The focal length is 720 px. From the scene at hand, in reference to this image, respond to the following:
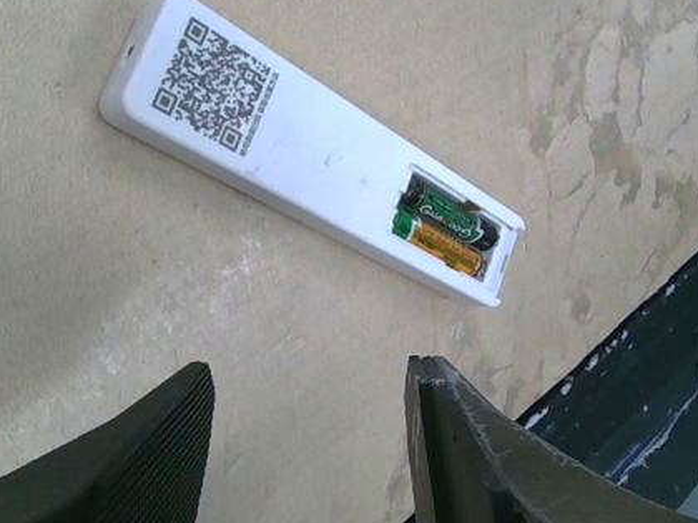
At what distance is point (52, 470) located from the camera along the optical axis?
0.088m

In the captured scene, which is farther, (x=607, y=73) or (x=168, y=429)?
(x=607, y=73)

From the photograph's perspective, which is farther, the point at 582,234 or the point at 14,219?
the point at 582,234

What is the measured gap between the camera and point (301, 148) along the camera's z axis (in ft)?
0.654

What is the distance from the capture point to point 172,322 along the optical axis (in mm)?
205

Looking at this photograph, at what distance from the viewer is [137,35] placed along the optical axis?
0.178 m

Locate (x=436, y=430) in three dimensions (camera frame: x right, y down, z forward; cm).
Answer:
(1.5, 2.8, 11.9)

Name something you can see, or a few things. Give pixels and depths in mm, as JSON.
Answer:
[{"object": "remote", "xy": [326, 155], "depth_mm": 205}, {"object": "batteries", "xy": [449, 228], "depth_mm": 241}]

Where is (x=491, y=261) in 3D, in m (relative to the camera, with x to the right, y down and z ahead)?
(0.050, 0.000, 0.252)

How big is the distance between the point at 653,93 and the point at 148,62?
0.259 meters

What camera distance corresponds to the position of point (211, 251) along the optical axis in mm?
209

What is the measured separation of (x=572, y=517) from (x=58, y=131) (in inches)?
6.18

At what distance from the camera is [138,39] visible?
0.577ft

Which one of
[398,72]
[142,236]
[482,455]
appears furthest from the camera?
[398,72]

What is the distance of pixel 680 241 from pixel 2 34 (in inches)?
12.78

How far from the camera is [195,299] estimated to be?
20.8 centimetres

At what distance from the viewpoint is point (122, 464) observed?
0.291ft

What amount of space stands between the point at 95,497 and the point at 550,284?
0.839 feet
